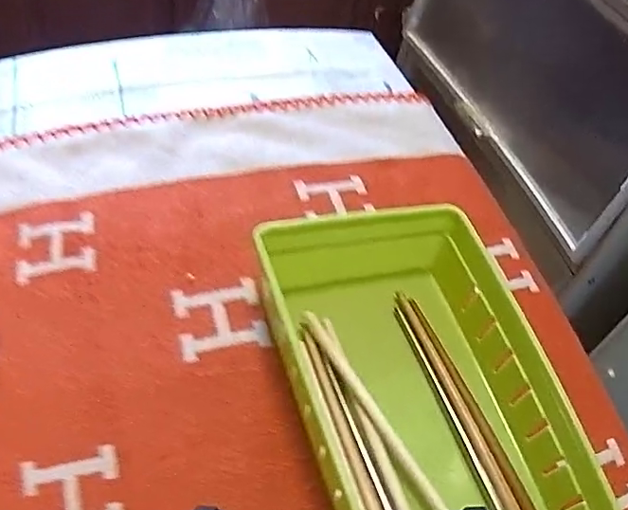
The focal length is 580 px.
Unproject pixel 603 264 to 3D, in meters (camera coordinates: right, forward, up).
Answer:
(0.371, 0.689, -0.001)

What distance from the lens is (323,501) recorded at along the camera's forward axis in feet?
0.80

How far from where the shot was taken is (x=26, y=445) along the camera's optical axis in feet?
0.78

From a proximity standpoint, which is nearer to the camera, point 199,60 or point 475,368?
point 475,368

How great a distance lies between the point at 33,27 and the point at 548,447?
3.037 ft

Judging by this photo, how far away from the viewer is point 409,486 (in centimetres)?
25.4

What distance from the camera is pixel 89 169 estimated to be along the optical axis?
35.7cm

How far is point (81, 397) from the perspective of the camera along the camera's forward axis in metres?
0.26

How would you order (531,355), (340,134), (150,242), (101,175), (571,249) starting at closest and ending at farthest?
(531,355) → (150,242) → (101,175) → (340,134) → (571,249)

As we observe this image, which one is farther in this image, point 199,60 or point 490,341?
point 199,60

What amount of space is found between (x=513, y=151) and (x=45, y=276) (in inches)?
27.28

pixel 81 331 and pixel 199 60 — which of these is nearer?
pixel 81 331

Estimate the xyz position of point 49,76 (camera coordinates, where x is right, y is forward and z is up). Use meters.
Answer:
(-0.213, 0.428, 0.153)

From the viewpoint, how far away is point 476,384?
0.970ft

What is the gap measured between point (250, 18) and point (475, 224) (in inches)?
27.88

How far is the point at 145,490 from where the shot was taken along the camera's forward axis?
23.4 centimetres

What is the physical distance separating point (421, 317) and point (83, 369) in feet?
0.59

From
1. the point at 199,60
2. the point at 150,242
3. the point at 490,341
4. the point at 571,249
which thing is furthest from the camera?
the point at 571,249

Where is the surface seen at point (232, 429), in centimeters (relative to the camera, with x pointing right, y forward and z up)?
(-3.8, 26.0, -8.0)

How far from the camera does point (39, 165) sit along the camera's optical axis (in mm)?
354

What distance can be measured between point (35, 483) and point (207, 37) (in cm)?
40.0

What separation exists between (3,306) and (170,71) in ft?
0.81

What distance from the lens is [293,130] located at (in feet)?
1.35
